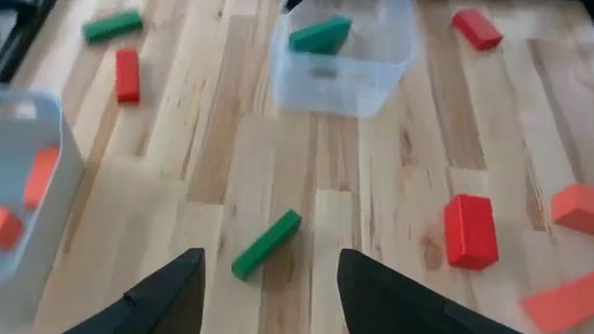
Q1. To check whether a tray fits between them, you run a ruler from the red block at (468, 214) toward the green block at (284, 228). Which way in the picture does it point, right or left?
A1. left

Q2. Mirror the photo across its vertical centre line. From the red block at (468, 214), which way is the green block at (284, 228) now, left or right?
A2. right

